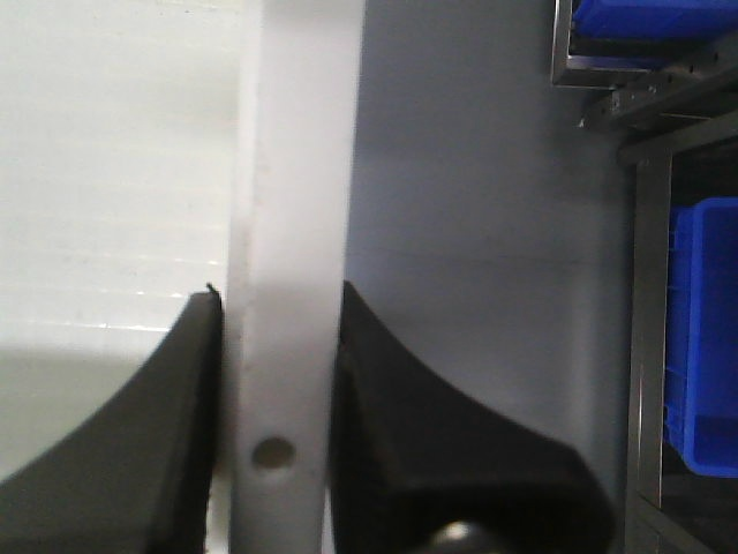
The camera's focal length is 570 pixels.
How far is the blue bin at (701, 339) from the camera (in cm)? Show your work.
True span: about 40.9 cm
Edges: (701, 202), (701, 473)
Apparent span = 473 - 202 = 271 px
Distance = focal length * true span / apparent span = 570 * 40.9 / 271 = 86.0 cm
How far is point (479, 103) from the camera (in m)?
0.976
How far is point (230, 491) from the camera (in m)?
0.089
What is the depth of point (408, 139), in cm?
98.4
